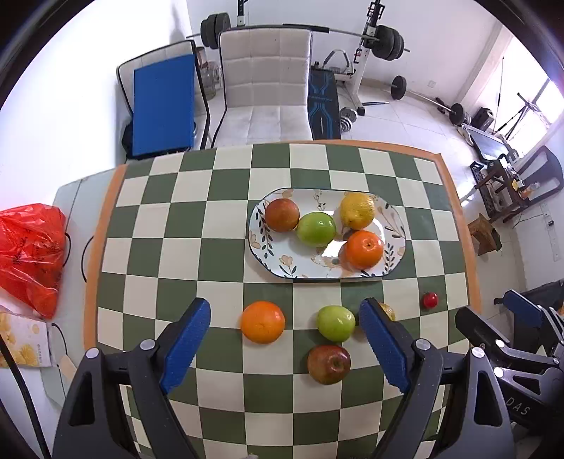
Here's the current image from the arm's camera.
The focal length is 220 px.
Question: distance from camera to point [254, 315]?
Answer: The depth is 0.283 metres.

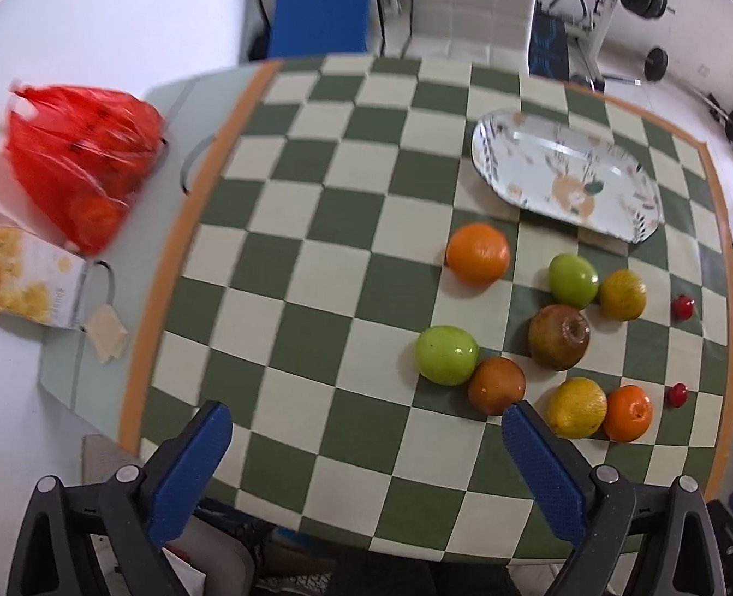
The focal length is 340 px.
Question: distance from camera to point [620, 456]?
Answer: The depth is 0.285 metres.

